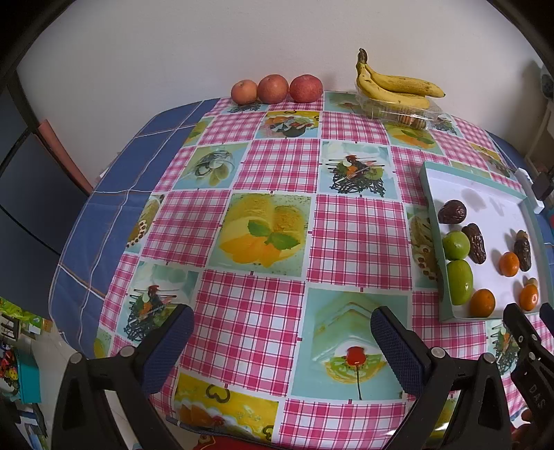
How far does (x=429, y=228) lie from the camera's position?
0.759 feet

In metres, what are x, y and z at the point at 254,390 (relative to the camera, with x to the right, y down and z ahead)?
(-0.026, 0.144, 0.170)

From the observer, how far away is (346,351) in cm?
18.1

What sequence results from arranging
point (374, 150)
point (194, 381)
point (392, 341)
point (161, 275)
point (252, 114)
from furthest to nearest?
point (252, 114) > point (374, 150) > point (161, 275) > point (194, 381) > point (392, 341)

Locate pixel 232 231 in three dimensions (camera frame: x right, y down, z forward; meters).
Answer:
(-0.061, -0.015, 0.267)

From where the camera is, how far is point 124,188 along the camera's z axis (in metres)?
0.362

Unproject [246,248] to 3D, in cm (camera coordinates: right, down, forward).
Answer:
(-4.1, 0.5, 25.3)

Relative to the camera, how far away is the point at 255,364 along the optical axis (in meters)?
0.185

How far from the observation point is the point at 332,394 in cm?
16.0

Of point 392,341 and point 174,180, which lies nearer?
point 392,341

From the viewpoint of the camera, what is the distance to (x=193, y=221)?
0.285m

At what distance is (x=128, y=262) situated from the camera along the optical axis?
10.50 inches

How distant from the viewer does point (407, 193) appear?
0.857 feet

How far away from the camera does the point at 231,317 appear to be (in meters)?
0.214

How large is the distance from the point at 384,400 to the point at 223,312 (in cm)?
19.5

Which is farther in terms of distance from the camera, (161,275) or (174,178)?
(174,178)

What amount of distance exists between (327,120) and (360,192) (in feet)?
0.624

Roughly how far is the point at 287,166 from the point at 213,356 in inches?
10.92

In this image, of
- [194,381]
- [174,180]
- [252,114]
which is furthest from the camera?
[252,114]

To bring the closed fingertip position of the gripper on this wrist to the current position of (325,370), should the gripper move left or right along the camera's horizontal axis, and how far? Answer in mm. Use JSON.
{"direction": "right", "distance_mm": 43}

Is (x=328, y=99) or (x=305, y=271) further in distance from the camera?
(x=328, y=99)

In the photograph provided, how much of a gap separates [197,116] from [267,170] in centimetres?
33.6

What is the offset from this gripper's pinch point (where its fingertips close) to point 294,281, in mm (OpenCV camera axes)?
(15, 6, 94)

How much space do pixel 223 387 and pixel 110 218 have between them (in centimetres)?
37.7

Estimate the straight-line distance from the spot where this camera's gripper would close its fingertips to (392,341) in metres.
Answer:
0.073

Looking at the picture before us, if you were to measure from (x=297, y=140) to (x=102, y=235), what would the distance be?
41.2 centimetres

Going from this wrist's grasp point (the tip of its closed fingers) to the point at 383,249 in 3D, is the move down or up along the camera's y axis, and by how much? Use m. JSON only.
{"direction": "up", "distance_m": 0.028}
